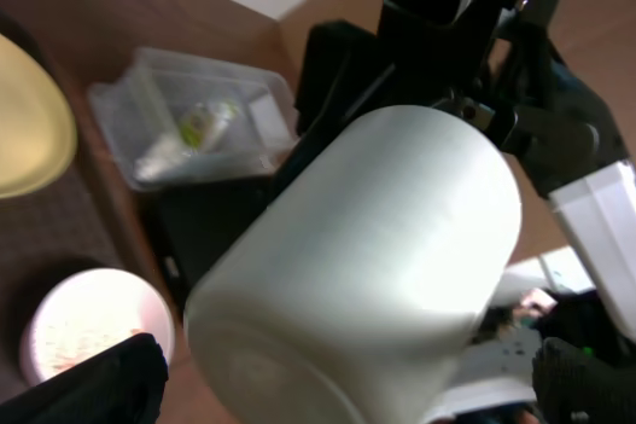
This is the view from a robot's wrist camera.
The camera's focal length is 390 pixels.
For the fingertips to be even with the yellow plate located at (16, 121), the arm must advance 304 mm.
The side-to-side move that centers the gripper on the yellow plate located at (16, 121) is 320 mm to the left.
